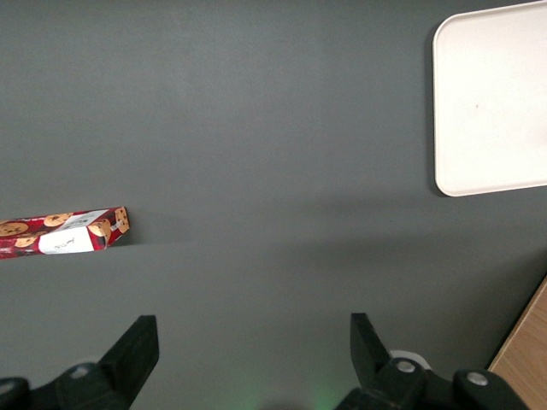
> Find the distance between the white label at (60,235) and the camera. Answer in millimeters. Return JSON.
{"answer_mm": 481}
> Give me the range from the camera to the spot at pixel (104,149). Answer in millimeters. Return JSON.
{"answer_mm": 529}
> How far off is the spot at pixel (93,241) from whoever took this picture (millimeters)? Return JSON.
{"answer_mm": 486}
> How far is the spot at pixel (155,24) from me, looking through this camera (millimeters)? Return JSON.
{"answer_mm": 479}
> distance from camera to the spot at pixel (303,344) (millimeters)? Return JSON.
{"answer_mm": 620}
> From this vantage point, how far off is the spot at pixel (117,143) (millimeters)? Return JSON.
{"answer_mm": 527}
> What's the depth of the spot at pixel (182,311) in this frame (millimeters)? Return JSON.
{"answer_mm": 606}
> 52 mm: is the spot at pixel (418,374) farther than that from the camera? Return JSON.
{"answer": true}
